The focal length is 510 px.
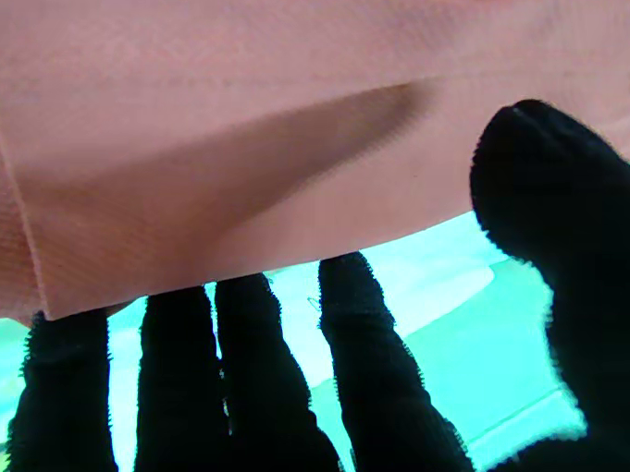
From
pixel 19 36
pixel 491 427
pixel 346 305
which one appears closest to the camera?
pixel 19 36

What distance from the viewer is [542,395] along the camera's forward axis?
28.1 centimetres

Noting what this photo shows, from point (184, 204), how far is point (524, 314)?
25.6cm

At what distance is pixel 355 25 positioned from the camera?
0.314ft

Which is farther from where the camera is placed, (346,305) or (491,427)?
(491,427)

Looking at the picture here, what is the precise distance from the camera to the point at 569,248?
73 millimetres

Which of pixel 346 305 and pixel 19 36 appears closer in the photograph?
pixel 19 36

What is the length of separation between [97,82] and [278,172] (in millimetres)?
47

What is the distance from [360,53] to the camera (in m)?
0.103

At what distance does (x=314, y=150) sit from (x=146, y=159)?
3.9cm

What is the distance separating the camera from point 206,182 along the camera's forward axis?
4.31 inches

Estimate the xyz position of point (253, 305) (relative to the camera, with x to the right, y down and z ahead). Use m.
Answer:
(-0.015, 0.017, 0.123)

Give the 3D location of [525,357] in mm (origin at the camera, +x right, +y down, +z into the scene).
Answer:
(117, 69, 294)

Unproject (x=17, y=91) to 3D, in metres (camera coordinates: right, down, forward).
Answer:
(-0.047, -0.023, 0.076)

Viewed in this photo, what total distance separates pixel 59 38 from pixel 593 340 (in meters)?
0.086

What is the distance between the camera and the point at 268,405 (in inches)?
4.11

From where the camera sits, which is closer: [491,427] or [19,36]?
[19,36]

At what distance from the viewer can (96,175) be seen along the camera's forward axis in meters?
0.096

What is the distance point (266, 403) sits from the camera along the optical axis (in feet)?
0.344

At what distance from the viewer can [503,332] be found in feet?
0.996

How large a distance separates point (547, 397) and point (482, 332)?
0.154 ft

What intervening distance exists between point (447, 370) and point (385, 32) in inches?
9.24

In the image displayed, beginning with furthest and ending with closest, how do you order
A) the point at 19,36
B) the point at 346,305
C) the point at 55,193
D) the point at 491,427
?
the point at 491,427
the point at 346,305
the point at 55,193
the point at 19,36
